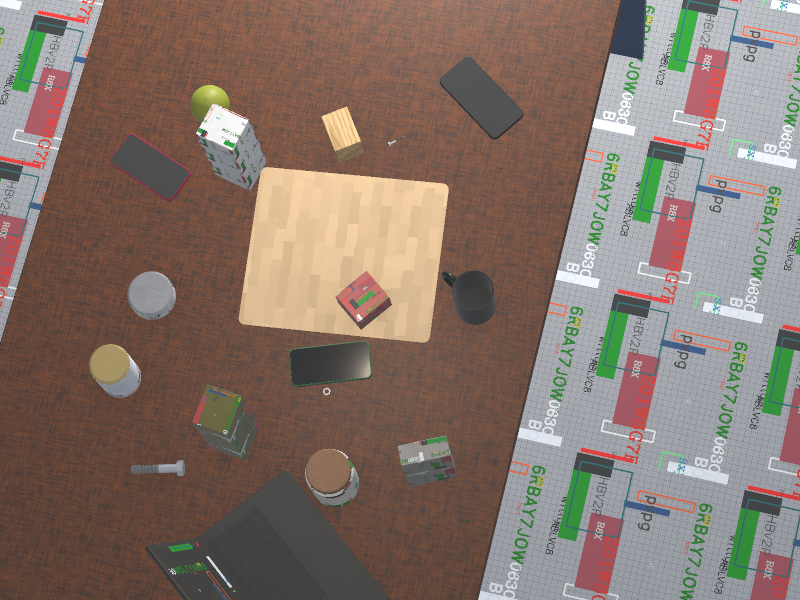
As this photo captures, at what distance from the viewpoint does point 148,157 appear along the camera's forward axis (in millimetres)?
4264

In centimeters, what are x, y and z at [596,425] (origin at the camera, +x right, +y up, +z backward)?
(41.7, -26.6, -483.1)

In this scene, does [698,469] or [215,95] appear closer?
[215,95]

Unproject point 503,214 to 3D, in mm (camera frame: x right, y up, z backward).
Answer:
(190, 157, -4183)

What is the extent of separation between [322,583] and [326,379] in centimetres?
37.1

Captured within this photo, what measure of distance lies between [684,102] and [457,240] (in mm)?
1039

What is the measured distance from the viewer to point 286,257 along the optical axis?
4195 mm

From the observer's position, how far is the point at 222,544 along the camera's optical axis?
159.25 inches

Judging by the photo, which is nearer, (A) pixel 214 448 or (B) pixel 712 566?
(A) pixel 214 448

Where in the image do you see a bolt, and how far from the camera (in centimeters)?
(161, 468), 408.4 centimeters

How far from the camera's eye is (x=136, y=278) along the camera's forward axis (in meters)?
4.172

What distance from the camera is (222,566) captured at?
403.4 centimetres

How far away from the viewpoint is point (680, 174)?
195.62 inches

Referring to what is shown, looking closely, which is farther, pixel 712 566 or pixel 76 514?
pixel 712 566

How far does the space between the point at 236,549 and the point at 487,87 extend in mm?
976

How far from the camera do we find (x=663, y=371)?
4851 millimetres

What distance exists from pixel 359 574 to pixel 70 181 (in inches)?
36.67

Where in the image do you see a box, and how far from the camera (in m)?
(427, 461), 3.891 m

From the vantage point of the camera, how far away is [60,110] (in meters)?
5.135
